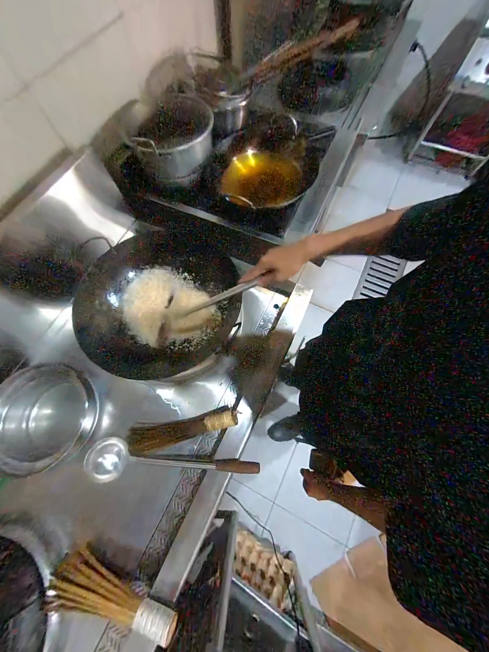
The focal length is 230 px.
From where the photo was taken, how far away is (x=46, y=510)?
64.9 cm

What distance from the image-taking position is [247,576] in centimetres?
106.9

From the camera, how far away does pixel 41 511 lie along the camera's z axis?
0.64m

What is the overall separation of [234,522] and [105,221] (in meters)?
1.55

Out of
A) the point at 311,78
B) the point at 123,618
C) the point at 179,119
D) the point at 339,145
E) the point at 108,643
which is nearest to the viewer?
the point at 123,618

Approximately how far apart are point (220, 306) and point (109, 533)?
0.72 metres

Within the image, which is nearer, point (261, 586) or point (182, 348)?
point (182, 348)

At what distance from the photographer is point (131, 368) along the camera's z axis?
2.252ft

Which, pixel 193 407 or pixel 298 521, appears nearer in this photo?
pixel 193 407

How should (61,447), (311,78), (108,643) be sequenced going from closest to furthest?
(108,643) < (61,447) < (311,78)

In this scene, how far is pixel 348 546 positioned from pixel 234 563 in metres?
0.63

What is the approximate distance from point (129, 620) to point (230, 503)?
821 mm

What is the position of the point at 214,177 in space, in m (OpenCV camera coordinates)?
(-0.116, -0.570, 0.895)

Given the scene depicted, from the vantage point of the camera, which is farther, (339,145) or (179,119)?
(339,145)

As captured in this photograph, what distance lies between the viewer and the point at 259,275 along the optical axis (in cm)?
56.2

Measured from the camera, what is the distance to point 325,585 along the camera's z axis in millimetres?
1155

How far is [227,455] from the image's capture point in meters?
0.65

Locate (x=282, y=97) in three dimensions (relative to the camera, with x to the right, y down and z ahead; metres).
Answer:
(0.173, -1.032, 1.052)

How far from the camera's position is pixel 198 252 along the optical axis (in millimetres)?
815

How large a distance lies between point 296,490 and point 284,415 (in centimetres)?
40.3

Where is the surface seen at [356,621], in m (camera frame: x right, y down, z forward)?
(0.522, 1.377, 1.085)

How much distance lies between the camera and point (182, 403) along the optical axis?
1031 mm

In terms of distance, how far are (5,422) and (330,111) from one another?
209.4 centimetres
